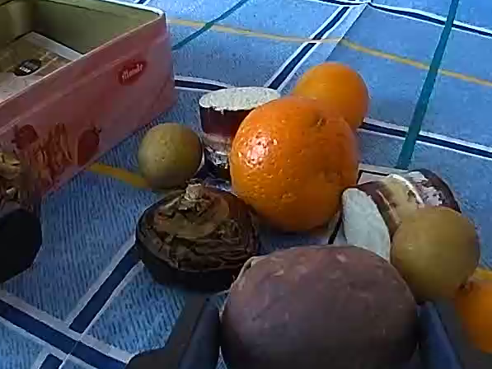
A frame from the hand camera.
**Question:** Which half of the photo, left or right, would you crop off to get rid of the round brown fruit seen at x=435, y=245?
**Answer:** Right.

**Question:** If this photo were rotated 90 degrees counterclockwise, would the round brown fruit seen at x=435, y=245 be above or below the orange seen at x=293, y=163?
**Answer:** Above.

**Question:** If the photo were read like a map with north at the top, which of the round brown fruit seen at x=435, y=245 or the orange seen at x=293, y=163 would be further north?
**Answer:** The orange.

